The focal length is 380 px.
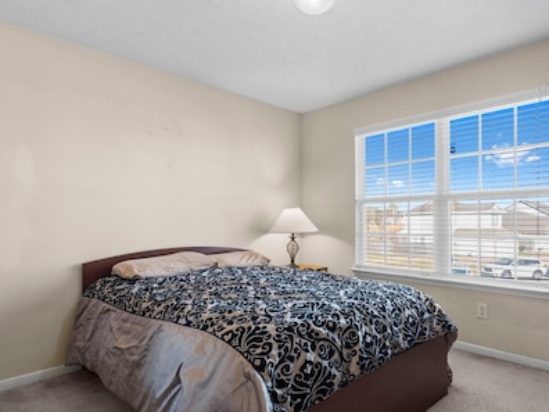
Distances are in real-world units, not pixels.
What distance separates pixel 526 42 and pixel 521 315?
2014mm

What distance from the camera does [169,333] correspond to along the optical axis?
1.83m

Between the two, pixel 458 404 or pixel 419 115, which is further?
pixel 419 115

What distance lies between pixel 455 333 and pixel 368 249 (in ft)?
5.27

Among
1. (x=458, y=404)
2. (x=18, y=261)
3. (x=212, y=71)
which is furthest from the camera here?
(x=212, y=71)

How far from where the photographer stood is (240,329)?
5.08 feet

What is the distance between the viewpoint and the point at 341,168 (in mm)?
4108

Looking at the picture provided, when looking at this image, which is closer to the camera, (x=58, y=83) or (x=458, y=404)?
(x=458, y=404)

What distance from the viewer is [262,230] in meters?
4.16

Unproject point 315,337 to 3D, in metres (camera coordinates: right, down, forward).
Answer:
(0.18, 0.55, 1.58)

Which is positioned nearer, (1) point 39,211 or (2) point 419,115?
(1) point 39,211

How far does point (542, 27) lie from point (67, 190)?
349 cm

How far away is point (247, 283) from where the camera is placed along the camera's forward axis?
250 centimetres

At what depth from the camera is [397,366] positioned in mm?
1920

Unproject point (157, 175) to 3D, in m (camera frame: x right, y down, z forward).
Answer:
(-0.99, -0.25, 3.36)

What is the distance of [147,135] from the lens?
3.31 metres

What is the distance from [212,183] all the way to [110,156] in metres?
0.96

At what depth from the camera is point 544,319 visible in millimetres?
2612

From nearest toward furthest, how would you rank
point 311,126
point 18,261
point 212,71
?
point 18,261 → point 212,71 → point 311,126

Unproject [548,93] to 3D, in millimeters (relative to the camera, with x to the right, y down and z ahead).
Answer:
(1977, -807, 2645)

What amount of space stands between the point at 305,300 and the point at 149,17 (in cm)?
205

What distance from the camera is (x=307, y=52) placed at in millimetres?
2972

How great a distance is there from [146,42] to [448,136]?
255cm
